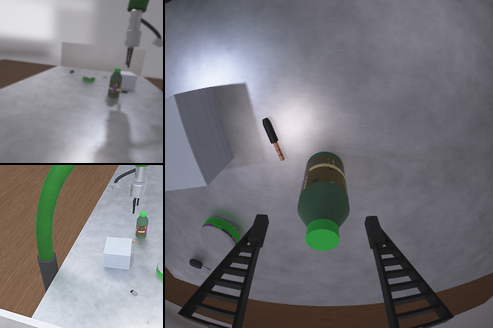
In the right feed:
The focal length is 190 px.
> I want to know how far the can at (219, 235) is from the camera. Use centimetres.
30.8 cm
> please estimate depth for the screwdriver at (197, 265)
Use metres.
0.403 m
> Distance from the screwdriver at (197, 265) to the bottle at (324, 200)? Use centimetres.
50.0 cm
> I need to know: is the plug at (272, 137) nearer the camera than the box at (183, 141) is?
no
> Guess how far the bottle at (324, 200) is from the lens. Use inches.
7.0 in
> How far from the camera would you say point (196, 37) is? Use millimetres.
188 mm
